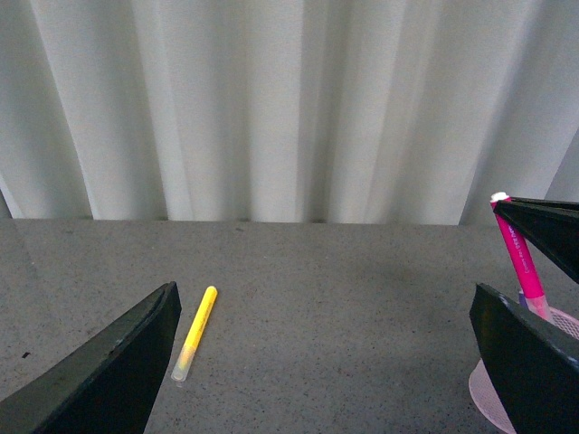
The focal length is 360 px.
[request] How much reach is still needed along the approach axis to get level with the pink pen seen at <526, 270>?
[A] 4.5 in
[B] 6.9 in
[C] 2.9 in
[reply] A
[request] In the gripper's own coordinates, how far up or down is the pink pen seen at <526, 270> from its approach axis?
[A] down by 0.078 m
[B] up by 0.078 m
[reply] A
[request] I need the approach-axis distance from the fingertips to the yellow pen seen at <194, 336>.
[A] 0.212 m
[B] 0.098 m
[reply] A
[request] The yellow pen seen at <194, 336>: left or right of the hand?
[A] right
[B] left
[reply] B
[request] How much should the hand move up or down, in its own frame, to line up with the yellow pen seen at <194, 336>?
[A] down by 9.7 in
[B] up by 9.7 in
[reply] A
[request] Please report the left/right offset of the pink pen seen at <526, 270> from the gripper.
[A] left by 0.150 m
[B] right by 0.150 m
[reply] B
